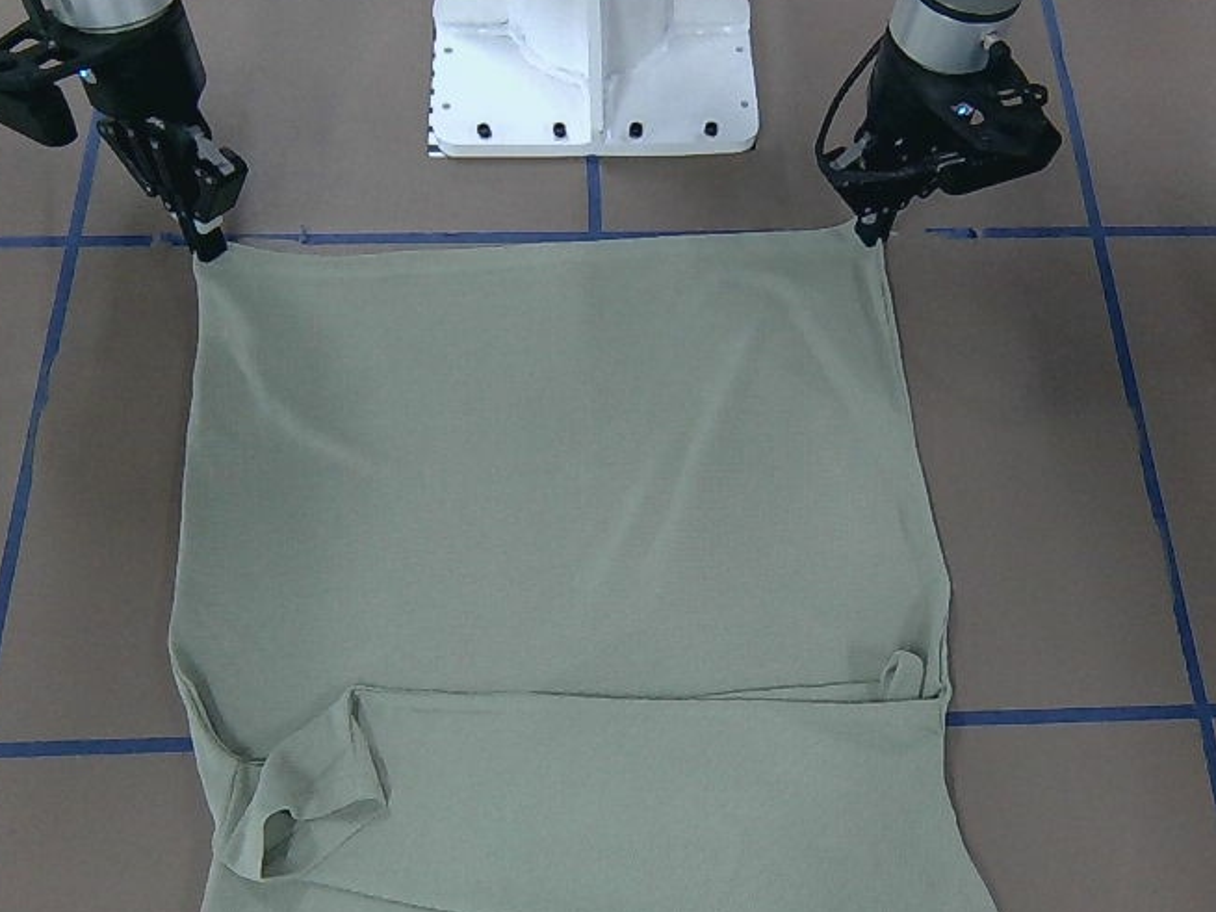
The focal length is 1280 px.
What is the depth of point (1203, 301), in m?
1.006
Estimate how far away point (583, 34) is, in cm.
98.4
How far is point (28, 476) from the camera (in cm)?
89.0
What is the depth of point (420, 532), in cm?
88.4
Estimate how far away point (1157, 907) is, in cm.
80.3
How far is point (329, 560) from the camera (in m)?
0.872
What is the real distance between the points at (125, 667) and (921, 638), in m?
0.528
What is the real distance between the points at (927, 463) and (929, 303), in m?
0.143
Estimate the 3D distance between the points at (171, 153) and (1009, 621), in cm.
64.1
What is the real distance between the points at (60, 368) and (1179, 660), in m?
0.818
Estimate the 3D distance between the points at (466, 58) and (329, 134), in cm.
13.1
